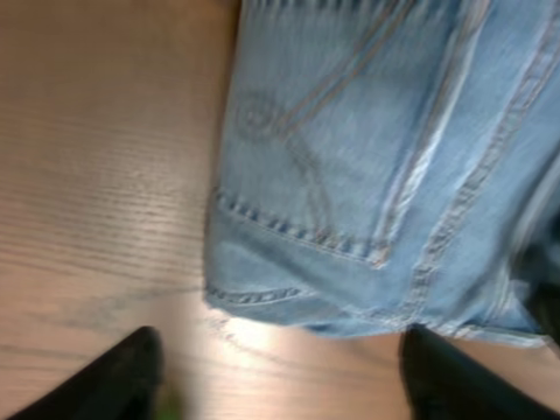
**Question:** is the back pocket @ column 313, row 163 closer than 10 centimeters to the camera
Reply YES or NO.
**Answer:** NO.

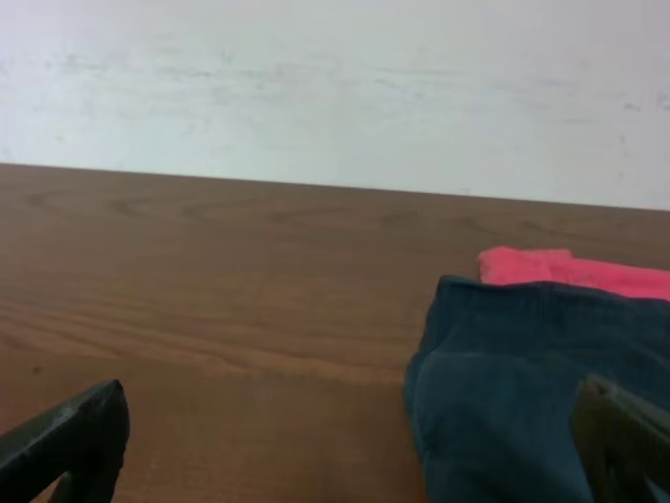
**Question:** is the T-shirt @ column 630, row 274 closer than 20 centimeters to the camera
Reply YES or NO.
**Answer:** NO.

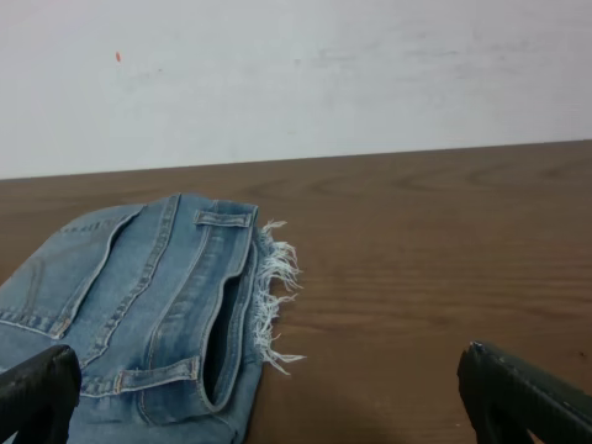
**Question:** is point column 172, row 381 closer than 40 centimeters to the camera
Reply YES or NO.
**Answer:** YES.

